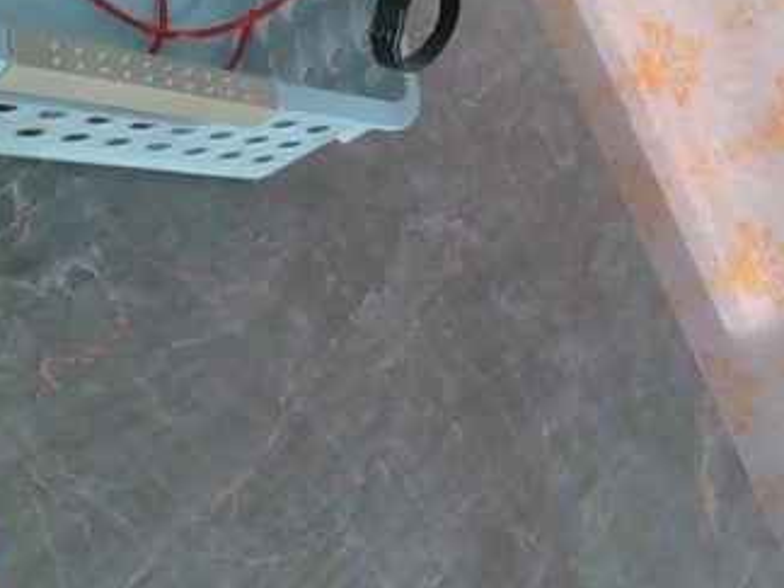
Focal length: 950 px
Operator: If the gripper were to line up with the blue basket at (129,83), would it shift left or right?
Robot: Left
